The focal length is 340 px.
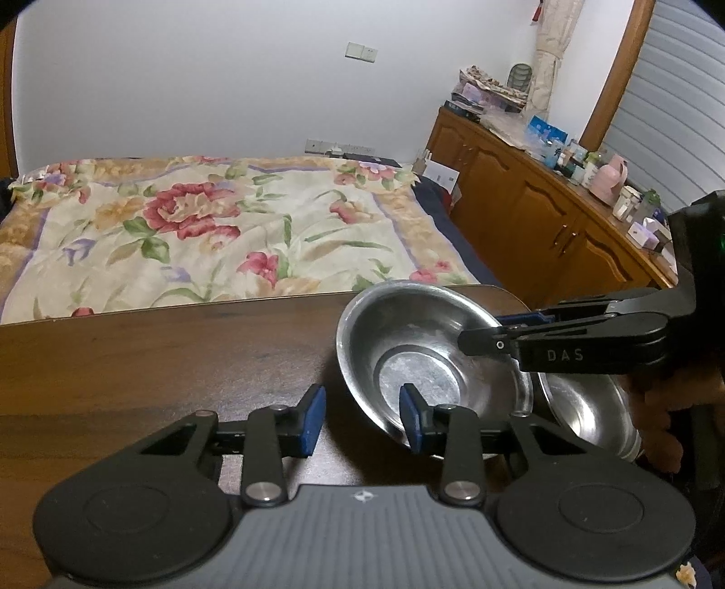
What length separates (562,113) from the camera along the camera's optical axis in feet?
4.533

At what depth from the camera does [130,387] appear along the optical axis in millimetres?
162

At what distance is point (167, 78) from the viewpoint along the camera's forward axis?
110.7cm

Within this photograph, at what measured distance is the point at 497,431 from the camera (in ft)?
0.296

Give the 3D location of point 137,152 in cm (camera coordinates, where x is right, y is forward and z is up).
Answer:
(-119.5, 131.1, 85.1)

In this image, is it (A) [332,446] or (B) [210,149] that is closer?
(A) [332,446]

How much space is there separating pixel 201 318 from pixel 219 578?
0.661 ft

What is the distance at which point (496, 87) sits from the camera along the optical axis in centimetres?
144.5

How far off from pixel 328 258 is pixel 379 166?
57.9 cm

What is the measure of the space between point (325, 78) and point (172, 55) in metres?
0.805

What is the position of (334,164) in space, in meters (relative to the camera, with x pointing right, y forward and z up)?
(-0.108, 1.068, 0.513)

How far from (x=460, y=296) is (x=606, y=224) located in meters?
1.147

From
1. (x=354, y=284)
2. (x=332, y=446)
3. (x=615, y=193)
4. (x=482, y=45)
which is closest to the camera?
(x=332, y=446)

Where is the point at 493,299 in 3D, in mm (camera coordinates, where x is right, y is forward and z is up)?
(130, 328, 16)

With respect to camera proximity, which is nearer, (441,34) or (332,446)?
(332,446)

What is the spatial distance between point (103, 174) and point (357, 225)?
79.7 cm

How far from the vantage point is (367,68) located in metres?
1.446

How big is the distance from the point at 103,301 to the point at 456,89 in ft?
6.650

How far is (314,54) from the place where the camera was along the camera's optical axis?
4.273 ft

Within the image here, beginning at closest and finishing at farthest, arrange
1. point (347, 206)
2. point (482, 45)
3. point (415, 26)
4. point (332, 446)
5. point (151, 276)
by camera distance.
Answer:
point (332, 446) < point (151, 276) < point (347, 206) < point (415, 26) < point (482, 45)

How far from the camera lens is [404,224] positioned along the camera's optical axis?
3.075 feet

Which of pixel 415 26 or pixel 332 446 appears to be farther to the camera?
pixel 415 26

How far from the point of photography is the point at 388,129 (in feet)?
5.796
